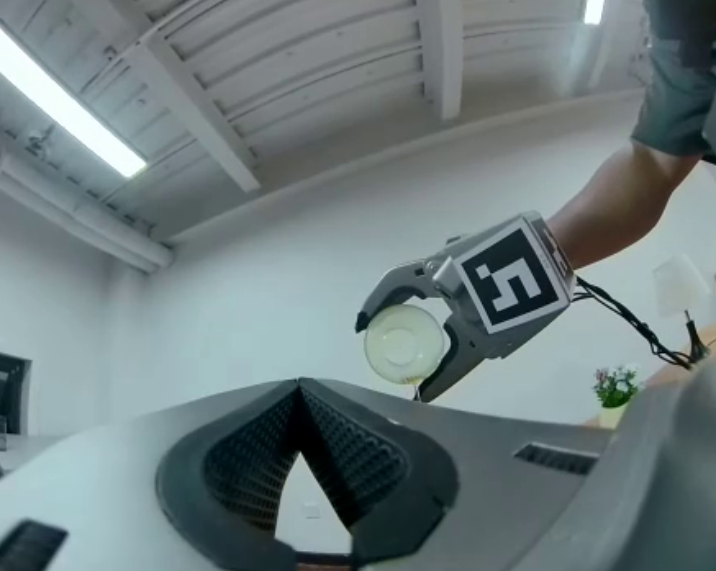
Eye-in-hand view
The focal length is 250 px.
Operator: Tell me if point (145, 321) is nearer to the camera than 3 metres.
Robot: Yes.
Operator: Say the depth of point (362, 224).
Robot: Roughly 1.55 metres.
Operator: Which one is less deep in the scene, point (400, 72) or point (181, 48)?
Robot: Point (181, 48).
Operator: What distance separates point (369, 98) from point (362, 224)?
Robot: Roughly 0.85 metres.
Operator: Need depth of point (253, 105) from the camera.
Robot: Roughly 1.16 metres.
Operator: Let me know the depth of point (123, 159).
Robot: Roughly 0.74 metres.
